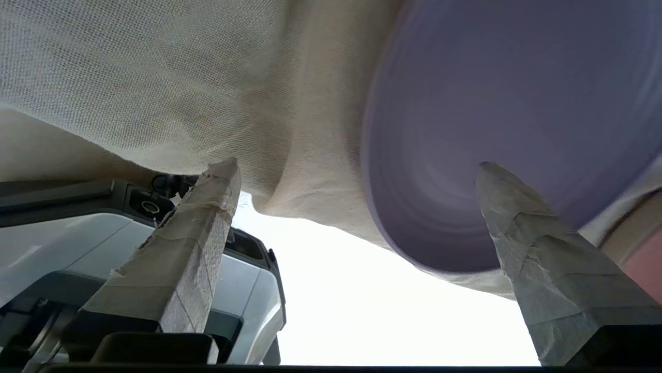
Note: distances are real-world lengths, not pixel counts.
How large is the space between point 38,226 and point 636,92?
506 millimetres

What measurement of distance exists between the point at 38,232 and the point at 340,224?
1.122ft

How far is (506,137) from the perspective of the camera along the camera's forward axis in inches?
7.37

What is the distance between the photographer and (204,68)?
12.2cm

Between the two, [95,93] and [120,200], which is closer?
[95,93]

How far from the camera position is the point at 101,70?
111 mm

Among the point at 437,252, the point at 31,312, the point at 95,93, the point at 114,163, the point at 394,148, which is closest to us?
the point at 95,93

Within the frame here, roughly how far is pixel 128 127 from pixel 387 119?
103 mm

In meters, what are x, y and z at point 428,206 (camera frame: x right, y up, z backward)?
(0.055, -0.008, -0.188)

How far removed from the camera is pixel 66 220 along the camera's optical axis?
347mm

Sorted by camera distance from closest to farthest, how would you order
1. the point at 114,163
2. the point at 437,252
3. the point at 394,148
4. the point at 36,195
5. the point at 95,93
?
the point at 95,93, the point at 394,148, the point at 437,252, the point at 36,195, the point at 114,163

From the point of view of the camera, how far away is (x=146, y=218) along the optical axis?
15.02 inches

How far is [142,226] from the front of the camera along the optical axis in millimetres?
376

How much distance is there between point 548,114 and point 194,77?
184 millimetres

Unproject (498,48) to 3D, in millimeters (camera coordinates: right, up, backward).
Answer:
(78, 66, -156)

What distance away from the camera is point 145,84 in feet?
0.39

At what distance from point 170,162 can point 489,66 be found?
0.504ft

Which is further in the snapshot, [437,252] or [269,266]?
[269,266]

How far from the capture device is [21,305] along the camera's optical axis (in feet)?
1.34

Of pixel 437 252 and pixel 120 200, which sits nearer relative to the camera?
pixel 437 252

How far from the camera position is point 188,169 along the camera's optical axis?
0.494ft

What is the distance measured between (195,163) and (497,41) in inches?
5.80

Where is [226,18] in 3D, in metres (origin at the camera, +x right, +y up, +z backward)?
(-0.035, 0.059, -0.114)
